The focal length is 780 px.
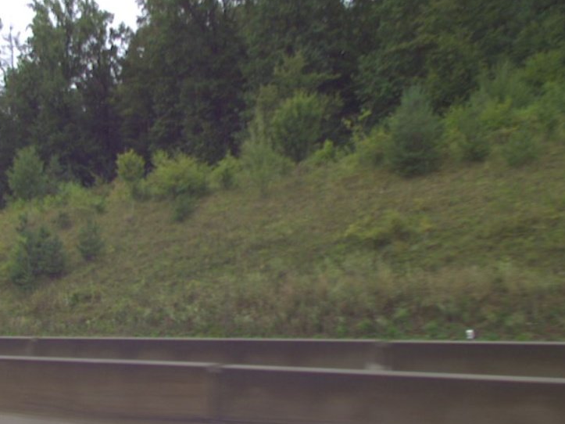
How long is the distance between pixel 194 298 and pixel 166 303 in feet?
5.02

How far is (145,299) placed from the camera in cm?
3924

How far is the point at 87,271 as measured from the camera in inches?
1801

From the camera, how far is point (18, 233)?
53.4 metres

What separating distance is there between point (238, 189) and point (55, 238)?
47.6 ft

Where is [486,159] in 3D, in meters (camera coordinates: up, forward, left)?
(2.31, 41.31, -9.41)

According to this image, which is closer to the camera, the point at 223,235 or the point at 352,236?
the point at 352,236

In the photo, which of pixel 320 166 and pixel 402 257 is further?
pixel 320 166

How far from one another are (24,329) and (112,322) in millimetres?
6301

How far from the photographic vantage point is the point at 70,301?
4181 centimetres

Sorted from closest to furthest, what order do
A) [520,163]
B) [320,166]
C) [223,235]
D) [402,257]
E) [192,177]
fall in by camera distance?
[402,257] < [520,163] < [223,235] < [192,177] < [320,166]

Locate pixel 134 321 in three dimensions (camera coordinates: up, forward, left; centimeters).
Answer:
(-518, 3765, 720)

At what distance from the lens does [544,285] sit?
1141 inches

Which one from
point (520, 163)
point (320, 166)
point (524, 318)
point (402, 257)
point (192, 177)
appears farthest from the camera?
point (320, 166)

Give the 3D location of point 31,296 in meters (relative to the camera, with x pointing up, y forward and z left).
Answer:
(-4.78, 44.79, 14.87)

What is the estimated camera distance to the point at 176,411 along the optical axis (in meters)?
7.50

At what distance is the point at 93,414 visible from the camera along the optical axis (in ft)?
26.3

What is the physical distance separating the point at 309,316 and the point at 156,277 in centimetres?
1147

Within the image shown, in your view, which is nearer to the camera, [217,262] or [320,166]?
[217,262]

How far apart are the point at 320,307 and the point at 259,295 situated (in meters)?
3.91

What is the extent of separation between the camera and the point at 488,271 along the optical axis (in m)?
32.4

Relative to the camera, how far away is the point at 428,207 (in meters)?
38.3

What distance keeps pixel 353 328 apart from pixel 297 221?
11433 mm
